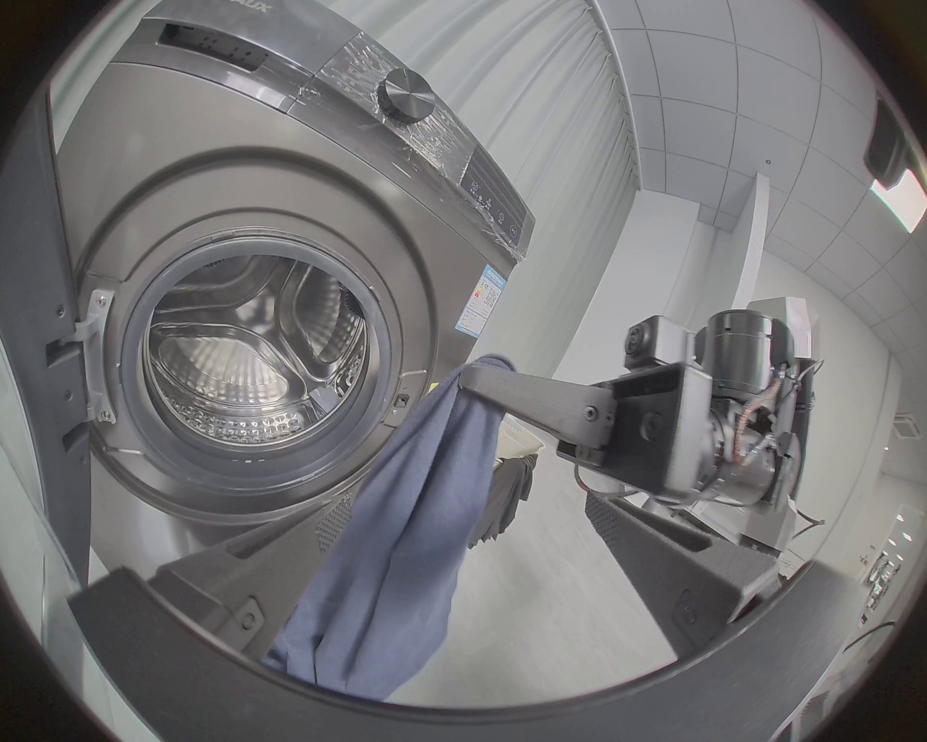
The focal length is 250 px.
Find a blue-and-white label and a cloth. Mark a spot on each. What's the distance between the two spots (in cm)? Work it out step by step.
Blue-and-white label: pixel (490, 284), depth ≈ 39.3 cm
Cloth: pixel (510, 485), depth ≈ 62.2 cm
Difference in the image plane ≈ 45.2 cm
Depth difference = 62.2 - 39.3 = 22.9 cm
Distance = √(difference in the image plane² + depth difference²) = √(45.2² + 22.9²) = 50.7 cm
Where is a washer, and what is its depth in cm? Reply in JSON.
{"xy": [285, 222], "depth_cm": 17.7}
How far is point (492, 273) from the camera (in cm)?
38.2
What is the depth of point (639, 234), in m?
2.056
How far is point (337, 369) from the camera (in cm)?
58.0
